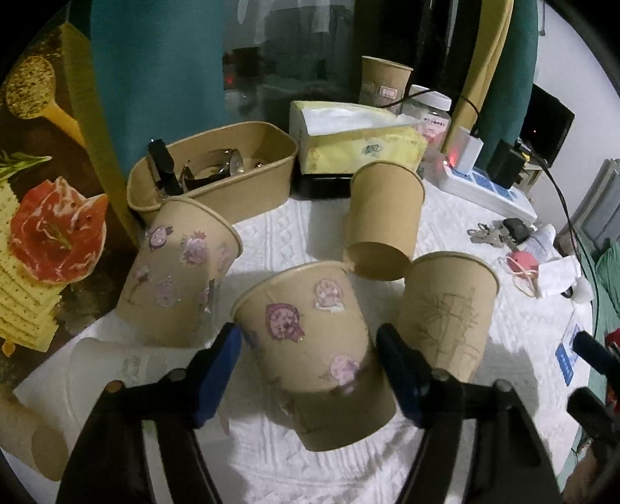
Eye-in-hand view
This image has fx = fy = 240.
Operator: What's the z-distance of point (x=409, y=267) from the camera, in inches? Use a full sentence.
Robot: The camera is separated from point (x=409, y=267) by 5.7 inches.
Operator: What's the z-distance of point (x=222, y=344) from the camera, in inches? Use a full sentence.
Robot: The camera is separated from point (x=222, y=344) by 3.7 inches.
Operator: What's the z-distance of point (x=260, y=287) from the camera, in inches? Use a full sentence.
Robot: The camera is separated from point (x=260, y=287) by 4.2 inches.
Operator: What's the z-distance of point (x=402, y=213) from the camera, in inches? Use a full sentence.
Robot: The camera is separated from point (x=402, y=213) by 6.3 inches.
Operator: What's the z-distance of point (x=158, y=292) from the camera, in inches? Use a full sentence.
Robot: The camera is separated from point (x=158, y=292) by 4.5 inches.
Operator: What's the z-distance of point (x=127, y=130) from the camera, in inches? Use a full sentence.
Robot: The camera is separated from point (x=127, y=130) by 6.0 inches.
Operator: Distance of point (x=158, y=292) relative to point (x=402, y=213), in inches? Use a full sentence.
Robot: The distance of point (x=402, y=213) from point (x=158, y=292) is about 6.6 inches.
